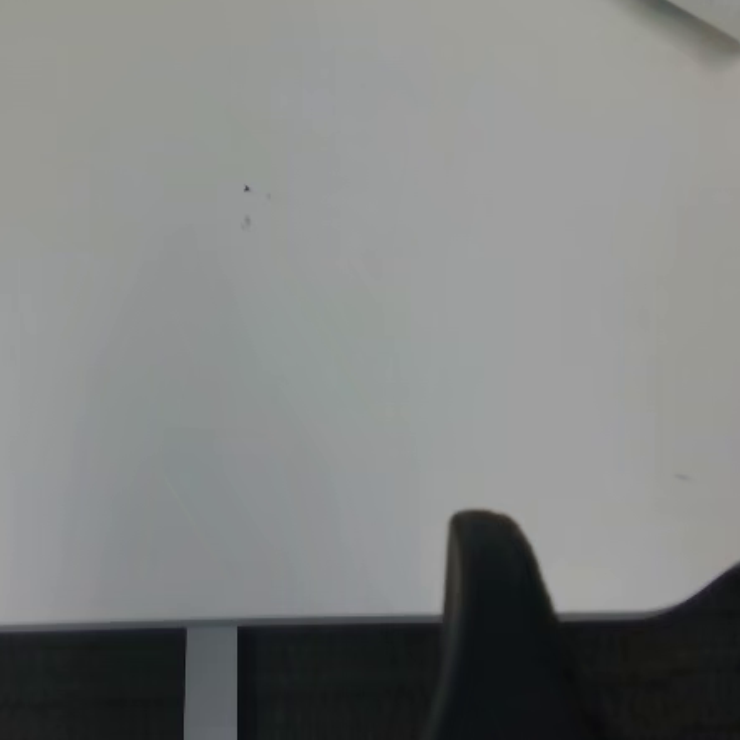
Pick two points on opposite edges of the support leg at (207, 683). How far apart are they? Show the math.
Real size ≈ 6.1 cm
Edge pixels: (186, 683), (236, 683)
Apparent size = 236 - 186 = 50 px
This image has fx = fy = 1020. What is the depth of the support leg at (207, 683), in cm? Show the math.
Distance from the camera = focal length · real size / apparent size = 1020 · 6.1 / 50 = 124.4 cm
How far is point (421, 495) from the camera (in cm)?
48.8
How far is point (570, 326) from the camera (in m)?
0.520
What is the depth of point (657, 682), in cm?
122.8
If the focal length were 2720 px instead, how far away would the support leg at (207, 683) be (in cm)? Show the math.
Distance from the camera = focal length · real size / apparent size = 2720 · 6.1 / 50 = 331.8 cm
